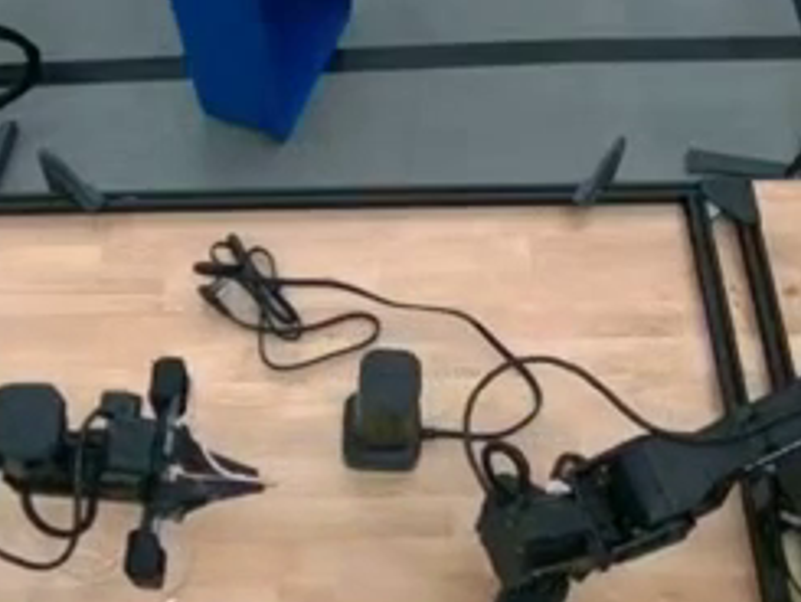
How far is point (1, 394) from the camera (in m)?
0.795
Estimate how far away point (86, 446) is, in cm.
85.3
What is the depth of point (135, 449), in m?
0.800
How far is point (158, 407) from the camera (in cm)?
89.1
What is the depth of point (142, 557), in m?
0.816
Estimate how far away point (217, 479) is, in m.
0.861
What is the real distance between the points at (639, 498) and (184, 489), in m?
0.354
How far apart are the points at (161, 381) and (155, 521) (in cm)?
11.6
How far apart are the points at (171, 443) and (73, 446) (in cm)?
8.0
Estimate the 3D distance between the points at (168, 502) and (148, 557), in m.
0.049
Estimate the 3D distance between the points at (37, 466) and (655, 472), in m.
0.471
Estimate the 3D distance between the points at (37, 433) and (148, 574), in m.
0.141
